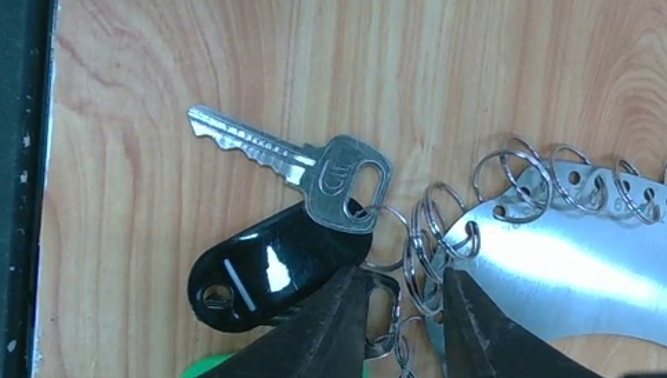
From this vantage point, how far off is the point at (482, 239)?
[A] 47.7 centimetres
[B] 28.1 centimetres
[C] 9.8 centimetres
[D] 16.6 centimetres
[D]
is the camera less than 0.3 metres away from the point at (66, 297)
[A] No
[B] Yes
[B]
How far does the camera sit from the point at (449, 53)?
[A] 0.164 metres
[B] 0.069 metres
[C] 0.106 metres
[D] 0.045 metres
[A]
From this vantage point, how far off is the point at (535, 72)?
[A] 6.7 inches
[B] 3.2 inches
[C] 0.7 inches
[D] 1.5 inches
[A]
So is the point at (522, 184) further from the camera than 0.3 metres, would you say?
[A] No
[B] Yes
[A]
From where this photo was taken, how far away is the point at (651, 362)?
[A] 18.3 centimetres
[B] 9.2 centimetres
[A]
